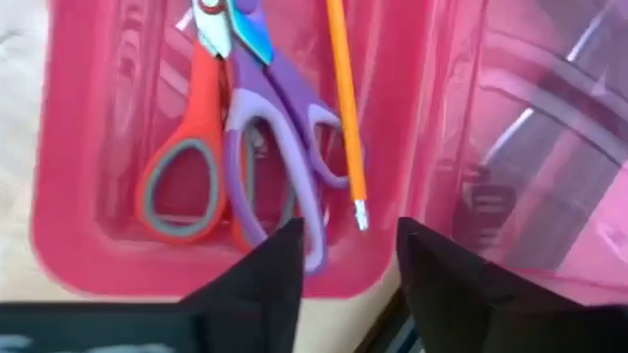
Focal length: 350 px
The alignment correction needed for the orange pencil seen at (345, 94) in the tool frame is 3 millimeters to the right and 30 millimeters up.
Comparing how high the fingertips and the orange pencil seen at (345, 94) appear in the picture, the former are lower.
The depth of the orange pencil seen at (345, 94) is 170 millimeters.
